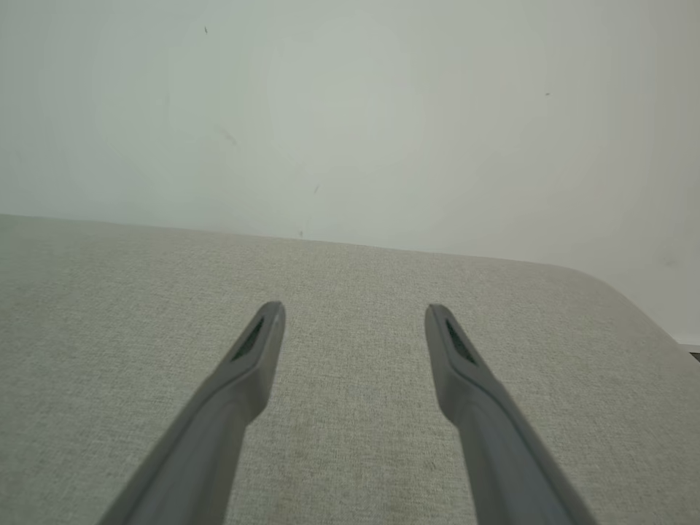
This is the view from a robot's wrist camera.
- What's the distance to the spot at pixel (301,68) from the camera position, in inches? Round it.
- Roughly 22 inches from the viewpoint.
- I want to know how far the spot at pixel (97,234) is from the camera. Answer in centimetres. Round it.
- 39 centimetres.
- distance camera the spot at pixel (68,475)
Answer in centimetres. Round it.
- About 16 centimetres from the camera.
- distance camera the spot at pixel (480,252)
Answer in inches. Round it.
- 27 inches or so.
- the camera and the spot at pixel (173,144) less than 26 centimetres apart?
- No.
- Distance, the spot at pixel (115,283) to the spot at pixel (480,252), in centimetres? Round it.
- About 59 centimetres apart.
